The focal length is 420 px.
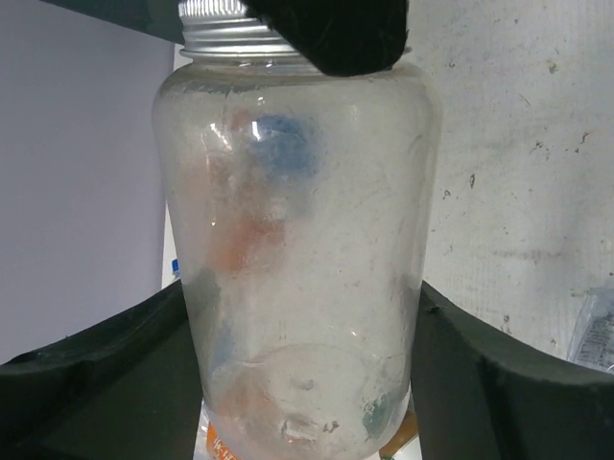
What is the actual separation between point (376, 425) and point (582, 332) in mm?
217

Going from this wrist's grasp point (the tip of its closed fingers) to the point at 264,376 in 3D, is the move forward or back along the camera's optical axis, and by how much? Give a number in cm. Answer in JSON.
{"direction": "back", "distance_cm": 3.6}

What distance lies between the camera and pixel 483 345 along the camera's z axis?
81mm

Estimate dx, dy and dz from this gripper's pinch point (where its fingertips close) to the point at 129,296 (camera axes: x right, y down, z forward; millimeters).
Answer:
(-288, 89, 530)

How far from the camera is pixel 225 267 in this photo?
10.5 cm

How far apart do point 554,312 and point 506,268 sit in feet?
0.146

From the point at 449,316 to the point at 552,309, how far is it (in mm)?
228

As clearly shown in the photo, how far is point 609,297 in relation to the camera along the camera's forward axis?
25.6 centimetres

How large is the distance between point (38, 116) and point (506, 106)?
607 mm

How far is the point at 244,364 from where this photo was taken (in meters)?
0.113

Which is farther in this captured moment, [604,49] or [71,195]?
[71,195]

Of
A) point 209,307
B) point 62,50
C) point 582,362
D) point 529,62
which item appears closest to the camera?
point 209,307

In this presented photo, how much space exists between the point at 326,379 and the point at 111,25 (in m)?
0.736

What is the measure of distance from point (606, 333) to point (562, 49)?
0.196m

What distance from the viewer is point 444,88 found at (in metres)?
0.350

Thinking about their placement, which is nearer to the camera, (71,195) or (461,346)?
(461,346)

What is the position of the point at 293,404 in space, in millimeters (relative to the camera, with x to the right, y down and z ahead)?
(-4, 49, 116)

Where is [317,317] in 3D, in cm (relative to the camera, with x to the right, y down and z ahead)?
(0.3, 2.3, 10.9)

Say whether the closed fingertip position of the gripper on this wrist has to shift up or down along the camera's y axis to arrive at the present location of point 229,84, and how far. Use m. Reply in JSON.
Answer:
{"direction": "up", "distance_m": 0.051}

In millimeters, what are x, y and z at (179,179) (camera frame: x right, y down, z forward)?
(-30, -12, 100)

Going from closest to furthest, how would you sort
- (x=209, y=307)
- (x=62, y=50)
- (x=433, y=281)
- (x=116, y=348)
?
(x=116, y=348) < (x=209, y=307) < (x=433, y=281) < (x=62, y=50)

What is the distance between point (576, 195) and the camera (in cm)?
27.3

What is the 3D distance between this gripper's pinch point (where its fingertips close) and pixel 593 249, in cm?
22.0

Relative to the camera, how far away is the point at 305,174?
0.095 metres

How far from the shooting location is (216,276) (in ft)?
0.351

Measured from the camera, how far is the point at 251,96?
0.090 meters

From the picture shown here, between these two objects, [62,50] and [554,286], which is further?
[62,50]
